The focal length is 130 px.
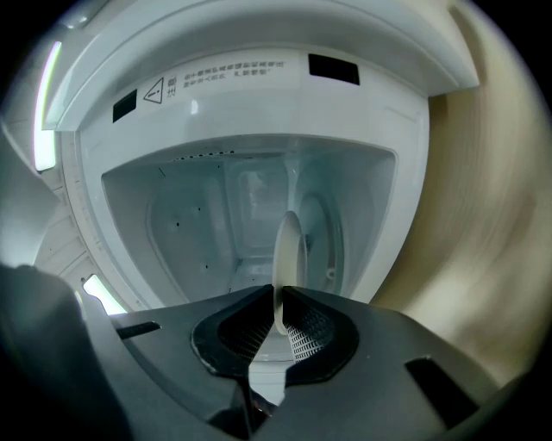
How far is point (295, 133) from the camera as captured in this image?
4.8cm

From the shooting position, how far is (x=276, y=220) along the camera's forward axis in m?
0.350

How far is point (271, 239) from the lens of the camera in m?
0.371

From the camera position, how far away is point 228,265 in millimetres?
327

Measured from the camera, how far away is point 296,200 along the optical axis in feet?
0.988

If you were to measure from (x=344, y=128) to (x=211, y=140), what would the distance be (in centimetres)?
5.9

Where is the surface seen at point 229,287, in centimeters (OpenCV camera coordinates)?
(-12.1, 17.6, 30.3)

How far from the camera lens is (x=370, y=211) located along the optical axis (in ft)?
0.272

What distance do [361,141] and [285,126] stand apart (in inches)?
1.44

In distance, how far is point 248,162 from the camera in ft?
0.932

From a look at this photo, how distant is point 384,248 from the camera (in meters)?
0.077

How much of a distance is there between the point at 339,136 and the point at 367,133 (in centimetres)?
1.6

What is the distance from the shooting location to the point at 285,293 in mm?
95

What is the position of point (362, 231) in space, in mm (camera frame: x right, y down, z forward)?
(69, 10, 93)

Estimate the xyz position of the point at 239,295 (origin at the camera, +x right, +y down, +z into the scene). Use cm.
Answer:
(-2.5, 5.2, 7.9)

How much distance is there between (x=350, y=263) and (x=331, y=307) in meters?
0.059
